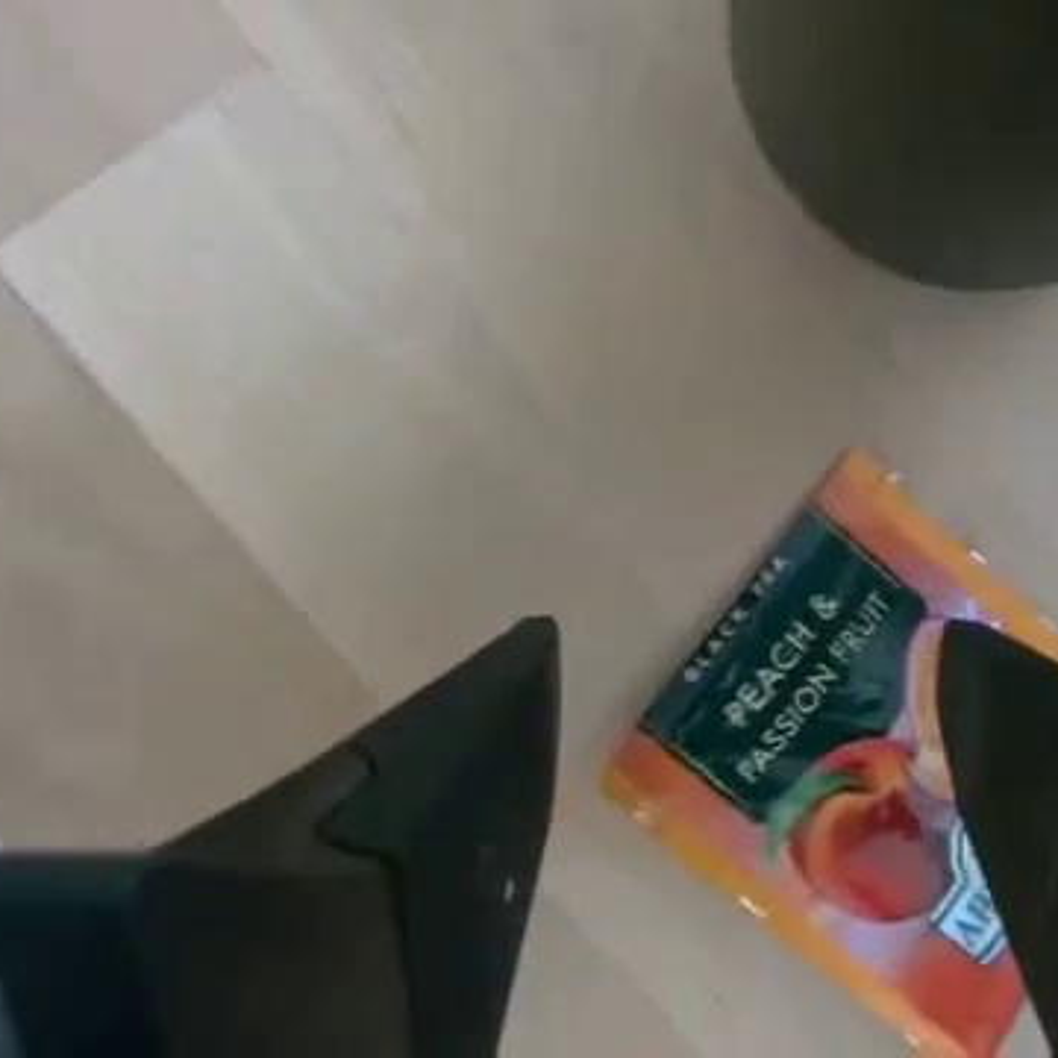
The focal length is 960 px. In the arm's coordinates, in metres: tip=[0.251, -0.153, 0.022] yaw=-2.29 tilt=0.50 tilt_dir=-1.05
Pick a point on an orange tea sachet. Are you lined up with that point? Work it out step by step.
Orange tea sachet: pixel (824, 768)
Where the gripper would land: (690, 671)
Error right in the picture ≈ 0.021 m
Error up in the picture ≈ -0.015 m
Picture right, in the arm's axes = (cos(yaw), sin(yaw)) = (cos(-2.29), sin(-2.29)) = (-0.659, -0.752)
Picture up, in the arm's axes = (-sin(yaw), cos(yaw)) = (0.752, -0.659)
Move = error right × picture right + error up × picture up = 0.021 × (-0.659, -0.752) + (-0.015) × (0.752, -0.659) = (-0.025, -0.006) m
New position = tip + move = (0.251, -0.153) + (-0.025, -0.006) = (0.226, -0.159) m
Distance to move = √((-0.025)² + (-0.006)²) = 0.026 m
Lined up (within 0.02 m)? 0.026 ≥ 0.02, so no
